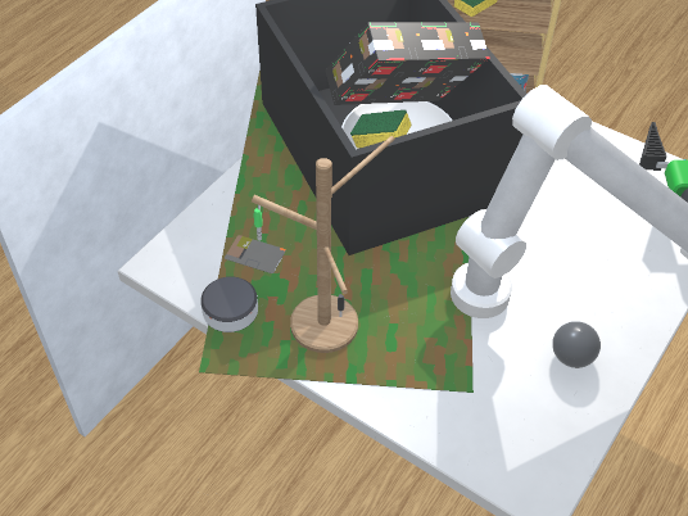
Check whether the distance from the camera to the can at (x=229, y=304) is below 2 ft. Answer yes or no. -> no
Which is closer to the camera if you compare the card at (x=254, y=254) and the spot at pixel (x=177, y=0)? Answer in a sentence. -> Between the card at (x=254, y=254) and the spot at pixel (x=177, y=0), the one that comes first in depth is the card at (x=254, y=254).
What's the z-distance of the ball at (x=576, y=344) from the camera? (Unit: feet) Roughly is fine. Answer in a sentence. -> From where the picture was taken, the ball at (x=576, y=344) is about 4 ft away.
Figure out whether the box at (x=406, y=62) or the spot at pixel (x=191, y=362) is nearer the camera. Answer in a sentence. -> Comparing the spot at pixel (x=191, y=362) and the box at (x=406, y=62), the smaller distance from the camera belongs to the box at (x=406, y=62).
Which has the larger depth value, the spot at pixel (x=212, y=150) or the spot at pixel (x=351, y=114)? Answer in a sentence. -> Depth comparison of the spot at pixel (x=212, y=150) and the spot at pixel (x=351, y=114): the farther is the spot at pixel (x=212, y=150).
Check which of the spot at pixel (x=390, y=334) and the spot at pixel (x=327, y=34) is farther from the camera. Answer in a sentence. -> Out of the spot at pixel (x=390, y=334) and the spot at pixel (x=327, y=34), the one further from the camera is the spot at pixel (x=327, y=34).
